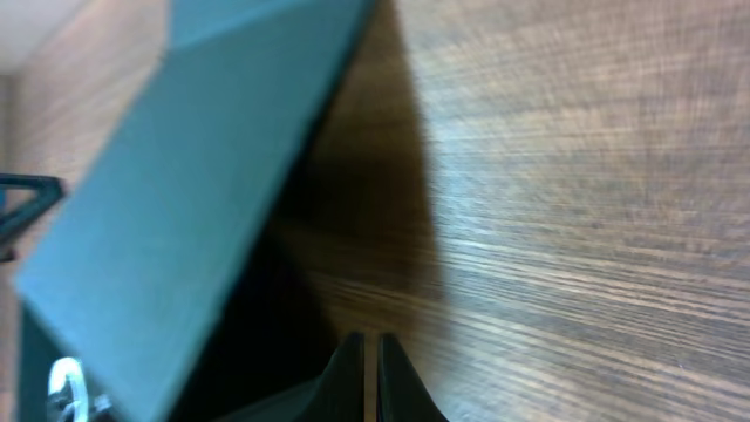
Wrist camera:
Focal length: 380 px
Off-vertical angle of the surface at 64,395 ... 84°
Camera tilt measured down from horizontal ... 52°
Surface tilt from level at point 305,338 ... 0°
